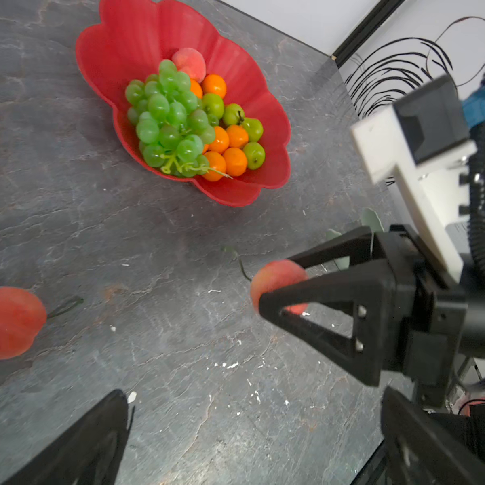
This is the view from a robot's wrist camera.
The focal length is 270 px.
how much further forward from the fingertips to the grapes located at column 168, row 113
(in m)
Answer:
I'd say 0.209 metres.
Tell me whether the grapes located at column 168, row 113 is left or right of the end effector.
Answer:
Left for the grapes located at column 168, row 113.
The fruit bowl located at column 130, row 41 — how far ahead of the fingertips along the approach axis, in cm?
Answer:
The fruit bowl located at column 130, row 41 is 30.2 centimetres ahead.
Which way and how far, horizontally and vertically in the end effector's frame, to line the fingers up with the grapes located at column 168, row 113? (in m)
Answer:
Move the gripper 0.075 metres left and 0.078 metres up.
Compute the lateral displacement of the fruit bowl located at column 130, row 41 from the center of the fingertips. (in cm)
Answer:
Should be 13.4 centimetres left.
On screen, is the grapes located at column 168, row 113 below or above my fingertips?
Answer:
The grapes located at column 168, row 113 appears above the fingertips in the picture.
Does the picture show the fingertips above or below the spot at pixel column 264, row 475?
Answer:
The fingertips appear above the spot at pixel column 264, row 475 in the picture.
